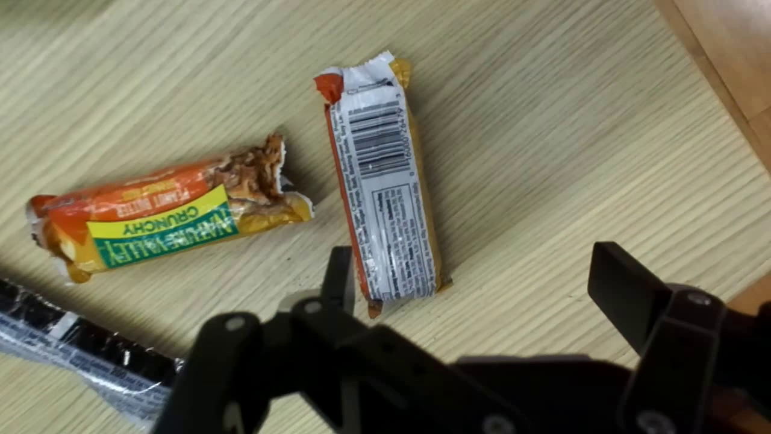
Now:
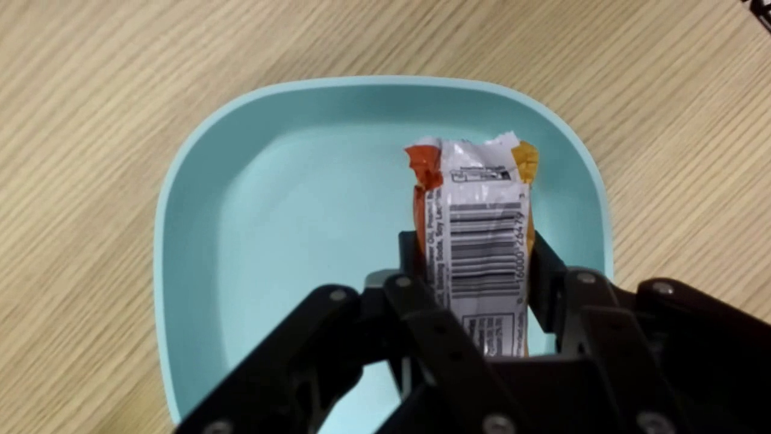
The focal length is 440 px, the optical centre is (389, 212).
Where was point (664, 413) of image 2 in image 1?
on the gripper
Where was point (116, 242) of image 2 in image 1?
out of view
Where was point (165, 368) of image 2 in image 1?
out of view
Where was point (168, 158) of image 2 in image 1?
out of view
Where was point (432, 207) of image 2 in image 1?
moved
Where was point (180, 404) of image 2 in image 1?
out of view
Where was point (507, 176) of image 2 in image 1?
moved
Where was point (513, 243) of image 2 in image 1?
moved
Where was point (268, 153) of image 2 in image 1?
out of view
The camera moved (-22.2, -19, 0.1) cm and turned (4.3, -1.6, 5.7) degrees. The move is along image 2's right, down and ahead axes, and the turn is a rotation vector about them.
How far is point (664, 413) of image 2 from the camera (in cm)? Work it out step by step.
Same point in image 1: it moves with the camera, so can't triangulate
Estimated depth: about 7.0 cm
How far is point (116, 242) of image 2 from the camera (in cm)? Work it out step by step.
Same point in image 1: out of view, so can't triangulate
Estimated depth: about 20.7 cm
